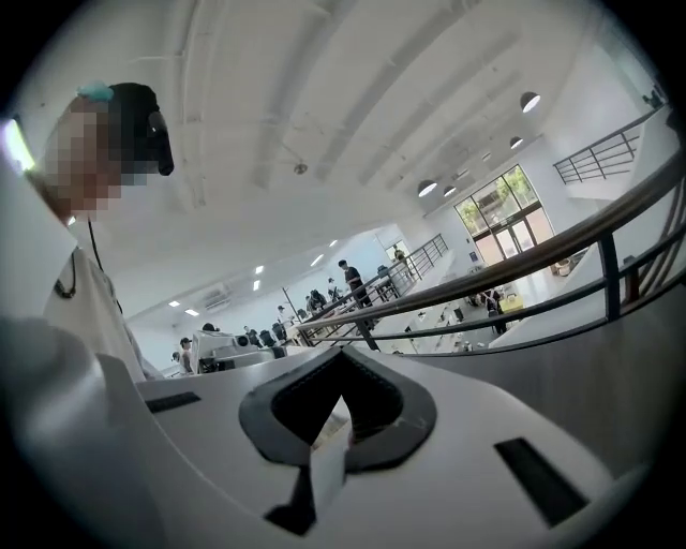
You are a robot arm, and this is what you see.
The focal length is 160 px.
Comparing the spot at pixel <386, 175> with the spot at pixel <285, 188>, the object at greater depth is the spot at pixel <386, 175>.
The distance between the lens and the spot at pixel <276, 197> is 2.9 metres.
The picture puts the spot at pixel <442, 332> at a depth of 0.7 metres.
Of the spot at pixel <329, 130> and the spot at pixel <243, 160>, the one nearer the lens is the spot at pixel <243, 160>.
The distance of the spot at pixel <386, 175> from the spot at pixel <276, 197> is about 3.4 metres.
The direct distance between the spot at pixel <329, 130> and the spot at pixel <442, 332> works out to 3.4 metres.
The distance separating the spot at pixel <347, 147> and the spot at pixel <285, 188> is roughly 1.6 metres.
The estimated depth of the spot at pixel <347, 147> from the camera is 3.0 metres.
